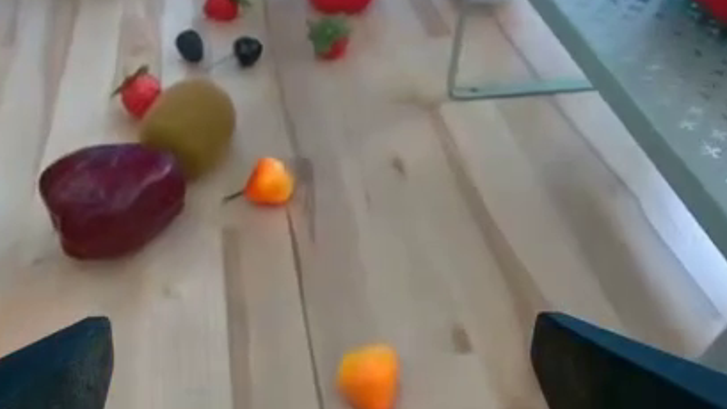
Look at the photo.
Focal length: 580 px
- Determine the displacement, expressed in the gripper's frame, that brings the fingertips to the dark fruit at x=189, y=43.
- Left by 9.3 centimeters, up by 4.3 centimeters, forward by 43.7 centimeters.
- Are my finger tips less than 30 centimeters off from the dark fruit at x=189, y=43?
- No.
